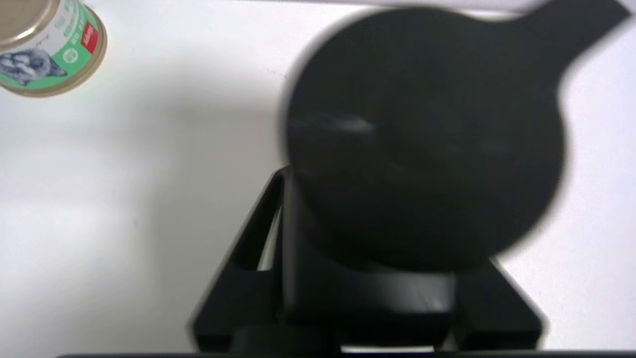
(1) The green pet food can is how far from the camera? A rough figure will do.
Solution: 16 cm.
